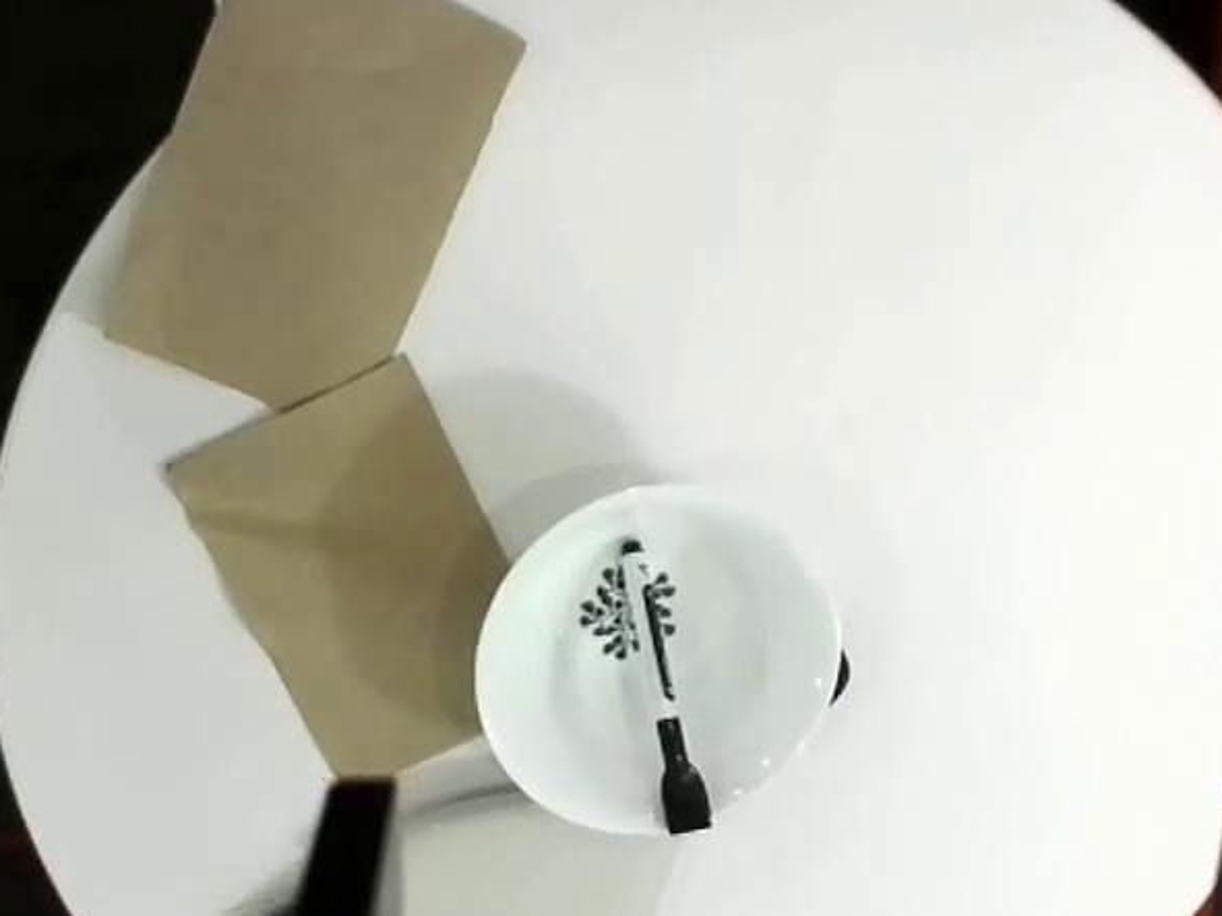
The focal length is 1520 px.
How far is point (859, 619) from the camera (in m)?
0.673
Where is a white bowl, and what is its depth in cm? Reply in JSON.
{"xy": [565, 695], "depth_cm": 61.9}
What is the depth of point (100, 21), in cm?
114.4
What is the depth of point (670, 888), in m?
0.711
